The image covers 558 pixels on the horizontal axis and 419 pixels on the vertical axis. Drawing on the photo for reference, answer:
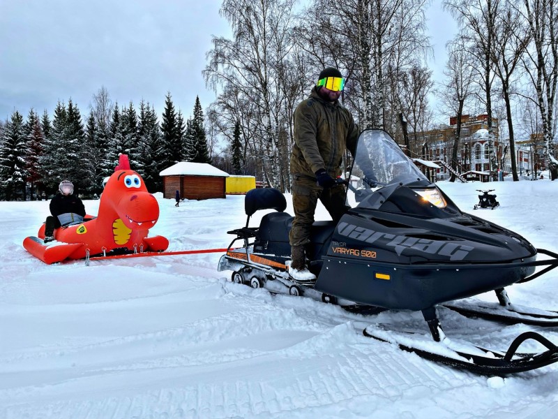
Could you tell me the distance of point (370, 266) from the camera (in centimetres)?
239

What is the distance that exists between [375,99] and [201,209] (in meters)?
10.3

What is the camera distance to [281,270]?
3414 mm

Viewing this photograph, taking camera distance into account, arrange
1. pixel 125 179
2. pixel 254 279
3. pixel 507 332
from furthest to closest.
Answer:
pixel 125 179
pixel 254 279
pixel 507 332

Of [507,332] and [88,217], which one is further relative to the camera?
[88,217]

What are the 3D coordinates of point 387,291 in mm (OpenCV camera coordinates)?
(675, 510, 2295)

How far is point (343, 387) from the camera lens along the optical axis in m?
1.80

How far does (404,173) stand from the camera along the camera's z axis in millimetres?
2738

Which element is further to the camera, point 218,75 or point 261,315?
point 218,75

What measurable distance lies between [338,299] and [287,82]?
62.7 feet

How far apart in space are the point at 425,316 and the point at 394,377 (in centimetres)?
49

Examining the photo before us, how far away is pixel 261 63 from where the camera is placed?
17.1 meters

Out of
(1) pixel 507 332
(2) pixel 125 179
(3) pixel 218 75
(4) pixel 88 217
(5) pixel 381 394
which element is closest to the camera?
(5) pixel 381 394

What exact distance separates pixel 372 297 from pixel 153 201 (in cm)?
376

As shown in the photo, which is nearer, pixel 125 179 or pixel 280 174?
pixel 125 179

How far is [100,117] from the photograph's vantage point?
43.4 m

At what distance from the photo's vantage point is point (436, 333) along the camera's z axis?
84.2 inches

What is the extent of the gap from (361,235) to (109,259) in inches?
172

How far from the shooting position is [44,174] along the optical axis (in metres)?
32.2

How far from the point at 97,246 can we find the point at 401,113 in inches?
879

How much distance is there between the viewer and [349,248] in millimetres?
2572

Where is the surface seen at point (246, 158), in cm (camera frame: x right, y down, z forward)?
(-374, -591, 4250)

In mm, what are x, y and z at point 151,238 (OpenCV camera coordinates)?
(-2094, 476, 6070)
